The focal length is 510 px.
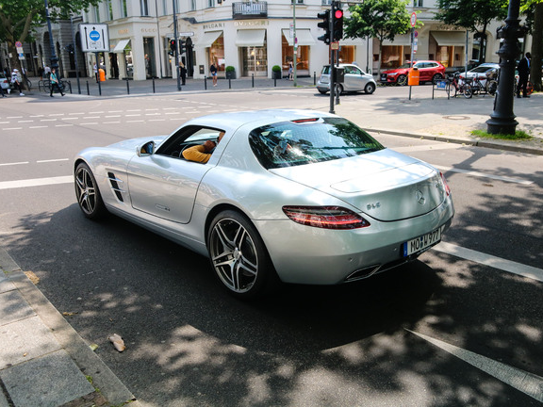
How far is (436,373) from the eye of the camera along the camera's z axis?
2970 millimetres

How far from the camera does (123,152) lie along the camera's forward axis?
5492 mm

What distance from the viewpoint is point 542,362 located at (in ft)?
9.99

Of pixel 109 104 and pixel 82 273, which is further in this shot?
pixel 109 104

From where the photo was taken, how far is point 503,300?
386 centimetres

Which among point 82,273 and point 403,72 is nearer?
point 82,273

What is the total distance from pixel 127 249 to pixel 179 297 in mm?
1376

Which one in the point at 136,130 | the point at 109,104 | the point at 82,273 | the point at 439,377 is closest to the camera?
the point at 439,377

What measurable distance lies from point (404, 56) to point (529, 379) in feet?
166

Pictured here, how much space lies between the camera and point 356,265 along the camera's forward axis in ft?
11.1

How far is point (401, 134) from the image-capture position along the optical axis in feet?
42.1

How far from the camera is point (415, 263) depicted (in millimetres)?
4635

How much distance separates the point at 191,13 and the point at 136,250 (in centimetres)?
4653

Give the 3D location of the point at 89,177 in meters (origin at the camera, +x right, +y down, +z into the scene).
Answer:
(-2.18, -0.31, 6.10)

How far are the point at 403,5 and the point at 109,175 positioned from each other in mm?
40147

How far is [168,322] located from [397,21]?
4069 cm

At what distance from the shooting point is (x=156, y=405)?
110 inches

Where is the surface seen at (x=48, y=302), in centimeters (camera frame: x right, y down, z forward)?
(-170, 76, 389)

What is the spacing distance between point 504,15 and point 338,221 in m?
45.4

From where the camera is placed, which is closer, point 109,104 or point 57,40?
point 109,104

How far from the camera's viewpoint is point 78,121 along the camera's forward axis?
700 inches

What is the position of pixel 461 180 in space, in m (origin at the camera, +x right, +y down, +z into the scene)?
(2.98, -0.36, 7.90)

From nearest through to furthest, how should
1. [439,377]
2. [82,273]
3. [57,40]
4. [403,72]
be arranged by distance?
[439,377] < [82,273] < [403,72] < [57,40]
